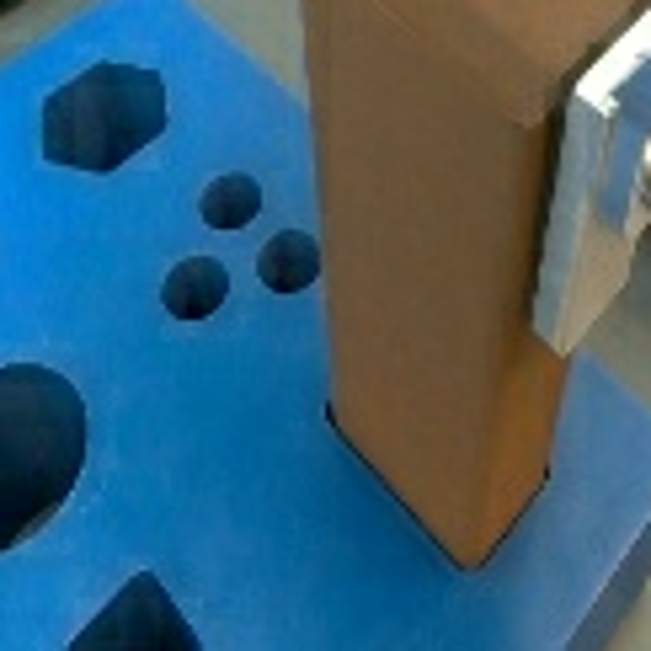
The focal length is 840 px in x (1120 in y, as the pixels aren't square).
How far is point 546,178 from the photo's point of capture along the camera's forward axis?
0.384ft

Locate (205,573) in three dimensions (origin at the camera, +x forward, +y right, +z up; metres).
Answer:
(0.186, -0.026, -0.041)

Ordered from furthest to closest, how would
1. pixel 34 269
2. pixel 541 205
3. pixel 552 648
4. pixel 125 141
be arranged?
pixel 125 141
pixel 34 269
pixel 552 648
pixel 541 205

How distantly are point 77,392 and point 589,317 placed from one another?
134 mm

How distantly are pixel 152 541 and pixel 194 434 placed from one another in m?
0.02

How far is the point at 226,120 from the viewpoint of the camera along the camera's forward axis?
0.26 metres

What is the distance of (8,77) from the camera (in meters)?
0.28

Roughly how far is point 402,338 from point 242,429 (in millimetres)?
61

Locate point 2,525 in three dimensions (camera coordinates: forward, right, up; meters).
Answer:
(0.245, -0.092, -0.043)

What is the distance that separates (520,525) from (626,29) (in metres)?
0.10

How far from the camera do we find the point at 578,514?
7.24 inches

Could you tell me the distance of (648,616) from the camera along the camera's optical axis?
0.22 meters

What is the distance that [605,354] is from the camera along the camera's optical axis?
0.874 feet

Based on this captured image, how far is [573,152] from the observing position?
0.11 metres

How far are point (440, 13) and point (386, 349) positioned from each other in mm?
58

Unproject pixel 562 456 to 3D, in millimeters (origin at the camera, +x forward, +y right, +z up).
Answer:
(192, 56, -23)

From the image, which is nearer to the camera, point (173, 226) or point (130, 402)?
point (130, 402)

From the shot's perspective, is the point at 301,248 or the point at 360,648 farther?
the point at 301,248

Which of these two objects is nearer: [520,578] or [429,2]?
[429,2]

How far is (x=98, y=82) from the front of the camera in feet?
0.93

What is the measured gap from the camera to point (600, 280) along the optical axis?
128 mm

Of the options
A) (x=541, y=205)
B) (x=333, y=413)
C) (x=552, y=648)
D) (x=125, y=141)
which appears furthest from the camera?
(x=125, y=141)

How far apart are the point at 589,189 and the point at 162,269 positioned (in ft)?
0.47
